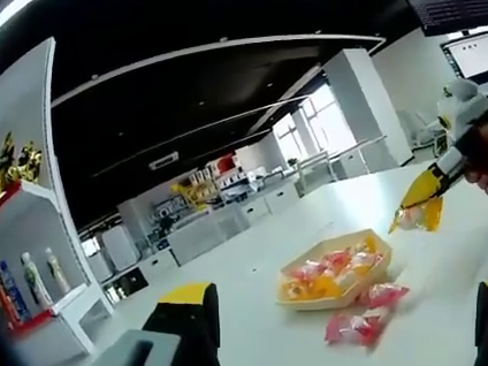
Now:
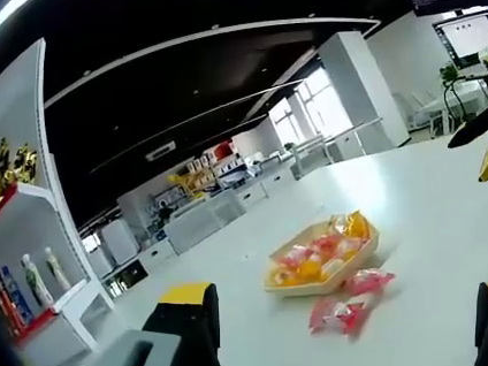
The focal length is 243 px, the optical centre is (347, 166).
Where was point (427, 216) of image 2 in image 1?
[437, 234]
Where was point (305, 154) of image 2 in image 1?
[309, 171]
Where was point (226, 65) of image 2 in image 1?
[232, 78]
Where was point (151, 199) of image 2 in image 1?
[152, 208]
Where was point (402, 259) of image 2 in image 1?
[415, 275]
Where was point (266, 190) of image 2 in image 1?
[269, 205]
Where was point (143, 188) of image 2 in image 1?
[144, 196]
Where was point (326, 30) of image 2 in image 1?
[332, 47]
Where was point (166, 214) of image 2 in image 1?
[167, 224]
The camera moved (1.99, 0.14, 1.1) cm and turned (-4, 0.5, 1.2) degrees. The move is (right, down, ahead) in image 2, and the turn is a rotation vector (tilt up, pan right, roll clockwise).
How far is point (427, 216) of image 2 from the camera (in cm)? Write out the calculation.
Same point in image 1: (437, 234)
Lens distortion: too large to triangulate
Depth by eye ≈ 37.9 cm
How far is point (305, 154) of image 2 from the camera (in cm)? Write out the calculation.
Same point in image 1: (309, 171)
Lens distortion: small
Without the rotation = (309, 171) rotated by (4, -0.5, -1.2) degrees = (307, 155)
Shift in x = 307 - 305 = 2 px, too small to triangulate
Depth by eye ≈ 301.7 cm
